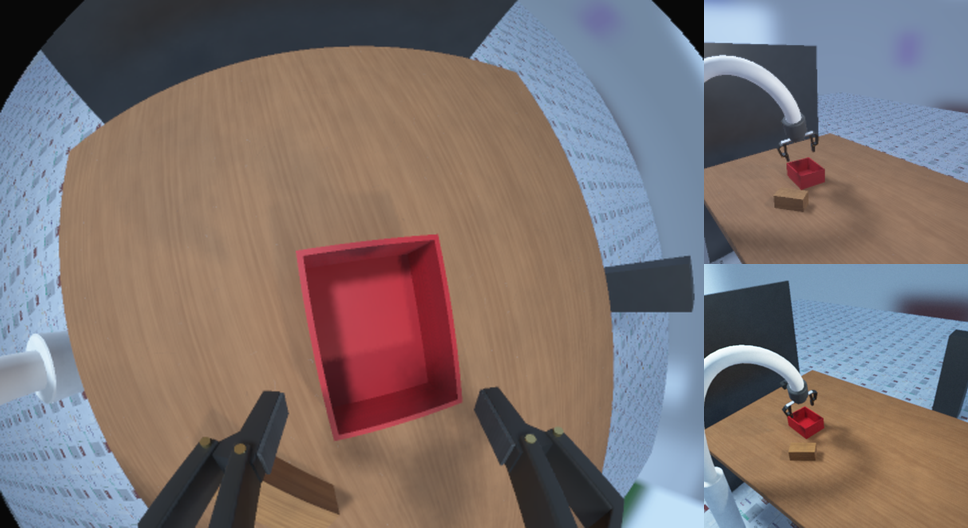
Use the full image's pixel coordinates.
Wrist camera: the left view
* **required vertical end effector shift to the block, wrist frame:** 12.9 cm down
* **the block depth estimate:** 16.4 cm
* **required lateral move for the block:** Left
